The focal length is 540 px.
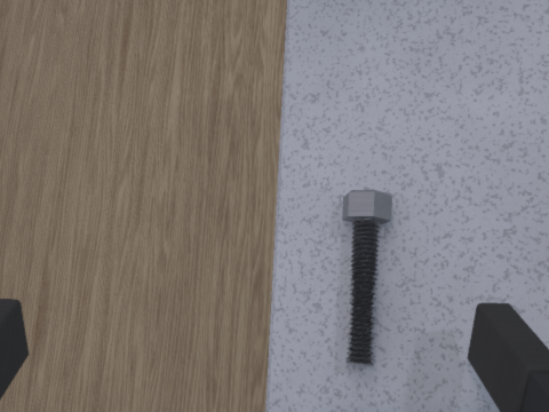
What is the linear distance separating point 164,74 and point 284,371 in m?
1.283

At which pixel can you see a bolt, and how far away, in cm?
(365, 259), 15.3 cm

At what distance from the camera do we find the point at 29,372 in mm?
1337

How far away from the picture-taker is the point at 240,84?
125.5 cm

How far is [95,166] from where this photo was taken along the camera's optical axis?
1.388 m

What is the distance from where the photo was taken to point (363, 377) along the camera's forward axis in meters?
0.155

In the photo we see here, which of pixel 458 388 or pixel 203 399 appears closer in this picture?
pixel 458 388

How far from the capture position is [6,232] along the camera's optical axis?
1.475 meters

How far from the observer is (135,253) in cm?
127.8

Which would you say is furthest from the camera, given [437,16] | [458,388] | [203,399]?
[203,399]

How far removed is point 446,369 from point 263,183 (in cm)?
103.6

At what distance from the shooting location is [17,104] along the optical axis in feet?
5.139

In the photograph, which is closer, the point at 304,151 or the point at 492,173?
the point at 492,173

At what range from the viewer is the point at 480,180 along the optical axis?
15.4cm

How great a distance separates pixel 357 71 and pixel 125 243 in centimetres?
119.5

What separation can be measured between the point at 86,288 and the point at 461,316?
4.234 feet

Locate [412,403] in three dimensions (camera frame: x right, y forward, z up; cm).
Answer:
(3.7, 14.9, -5.4)

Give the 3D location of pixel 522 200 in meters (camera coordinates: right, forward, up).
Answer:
(0.066, 0.148, 0.001)
